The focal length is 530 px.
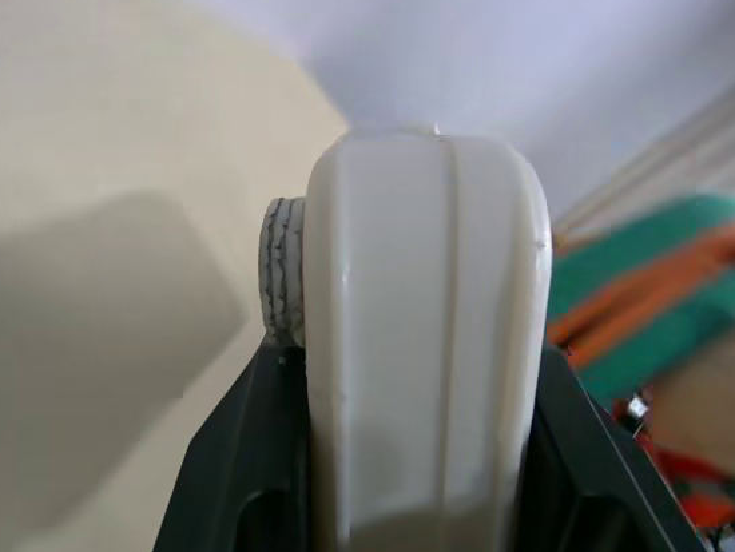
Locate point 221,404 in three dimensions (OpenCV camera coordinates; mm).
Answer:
(-19, 16, 67)

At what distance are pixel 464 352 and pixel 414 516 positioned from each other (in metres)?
0.020

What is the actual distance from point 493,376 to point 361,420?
1.6 cm

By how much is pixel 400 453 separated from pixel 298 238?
0.030 m

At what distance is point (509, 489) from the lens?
0.203ft

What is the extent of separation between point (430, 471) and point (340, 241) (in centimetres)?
2.9

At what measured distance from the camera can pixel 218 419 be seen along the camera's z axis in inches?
2.52

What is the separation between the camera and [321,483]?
63 mm

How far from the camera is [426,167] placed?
0.064 m

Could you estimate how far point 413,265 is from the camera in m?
0.061

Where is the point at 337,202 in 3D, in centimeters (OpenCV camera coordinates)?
(-0.4, -0.9, 6.3)

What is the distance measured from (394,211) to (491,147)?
0.051 ft

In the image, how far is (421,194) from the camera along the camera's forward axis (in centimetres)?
6.3

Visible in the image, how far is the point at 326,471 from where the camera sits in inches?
2.46

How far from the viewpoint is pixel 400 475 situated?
61mm

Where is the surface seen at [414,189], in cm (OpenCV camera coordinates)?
(0.6, -1.0, 6.3)

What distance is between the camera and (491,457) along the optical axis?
0.198 feet

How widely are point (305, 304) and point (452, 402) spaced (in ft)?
0.069
